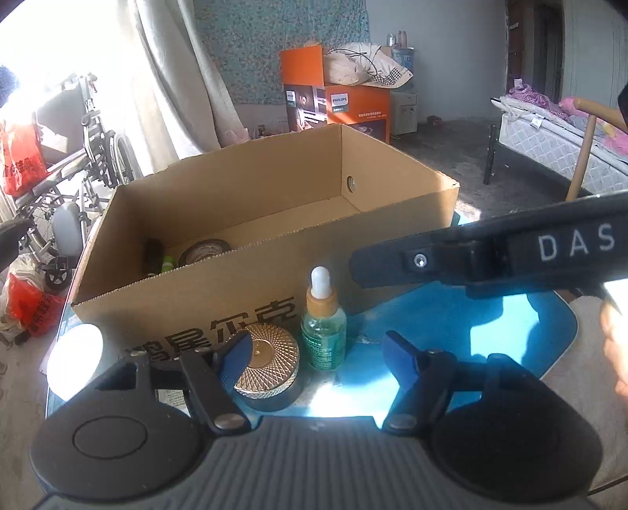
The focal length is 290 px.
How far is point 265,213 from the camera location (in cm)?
40.9

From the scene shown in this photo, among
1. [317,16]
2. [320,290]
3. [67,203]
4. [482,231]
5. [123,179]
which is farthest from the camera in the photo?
[317,16]

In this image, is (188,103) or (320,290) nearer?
(320,290)

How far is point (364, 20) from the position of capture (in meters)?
1.623

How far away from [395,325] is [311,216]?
0.204 metres

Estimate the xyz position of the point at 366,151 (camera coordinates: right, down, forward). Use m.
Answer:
(0.061, -0.141, 0.334)

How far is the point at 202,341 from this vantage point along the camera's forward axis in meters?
0.211

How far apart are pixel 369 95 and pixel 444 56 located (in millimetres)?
1626

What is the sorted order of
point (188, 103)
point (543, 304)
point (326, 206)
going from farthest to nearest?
1. point (188, 103)
2. point (326, 206)
3. point (543, 304)

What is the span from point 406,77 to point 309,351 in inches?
60.75

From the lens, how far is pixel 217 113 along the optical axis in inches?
48.20

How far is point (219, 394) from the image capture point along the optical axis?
0.072 meters

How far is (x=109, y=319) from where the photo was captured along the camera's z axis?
0.161m

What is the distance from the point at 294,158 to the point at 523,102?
1399mm

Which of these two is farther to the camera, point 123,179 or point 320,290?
point 123,179

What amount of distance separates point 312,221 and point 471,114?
127.41 inches

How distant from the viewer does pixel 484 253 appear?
3.11 inches

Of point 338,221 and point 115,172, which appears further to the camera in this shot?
point 115,172

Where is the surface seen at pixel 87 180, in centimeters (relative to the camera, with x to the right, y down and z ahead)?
(-93.5, -35.6, 89.1)

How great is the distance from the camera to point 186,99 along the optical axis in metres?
1.028

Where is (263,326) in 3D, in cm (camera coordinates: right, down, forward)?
(-3.9, 4.4, 21.3)

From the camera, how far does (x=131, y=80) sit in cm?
84.5

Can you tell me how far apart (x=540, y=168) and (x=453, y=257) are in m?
1.565
